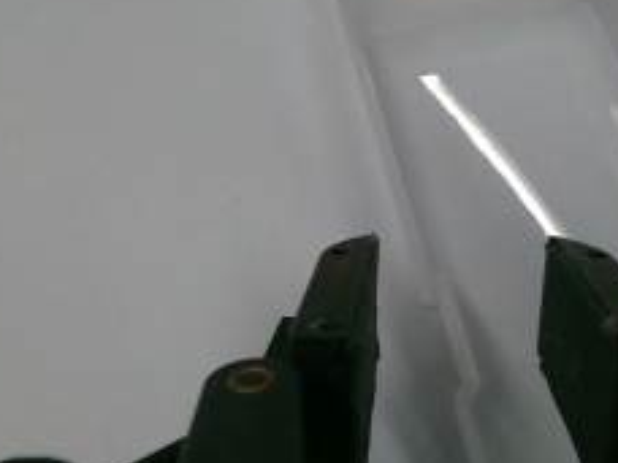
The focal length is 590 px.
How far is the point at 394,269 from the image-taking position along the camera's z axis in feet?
0.430

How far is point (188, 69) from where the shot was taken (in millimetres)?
162

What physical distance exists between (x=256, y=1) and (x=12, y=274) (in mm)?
94

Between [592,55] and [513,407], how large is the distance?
3.75 inches

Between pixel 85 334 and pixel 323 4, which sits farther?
pixel 323 4

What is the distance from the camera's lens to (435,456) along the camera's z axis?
0.372 feet

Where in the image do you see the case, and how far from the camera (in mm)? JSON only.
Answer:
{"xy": [521, 144], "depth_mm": 139}

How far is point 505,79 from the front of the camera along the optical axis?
5.81 inches

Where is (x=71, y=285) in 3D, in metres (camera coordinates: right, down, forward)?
(-0.052, 0.012, 0.140)

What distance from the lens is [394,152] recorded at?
0.469 feet

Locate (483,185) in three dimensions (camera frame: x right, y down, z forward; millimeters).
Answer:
(42, -11, 136)

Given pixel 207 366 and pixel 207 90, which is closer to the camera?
pixel 207 366

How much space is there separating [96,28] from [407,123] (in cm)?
9.0

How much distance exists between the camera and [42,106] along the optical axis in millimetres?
163

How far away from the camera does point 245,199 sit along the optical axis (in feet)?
0.471

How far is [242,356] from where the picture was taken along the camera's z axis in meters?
0.128

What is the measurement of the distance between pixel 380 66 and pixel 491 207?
0.161 ft

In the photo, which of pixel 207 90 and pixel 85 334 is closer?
pixel 85 334
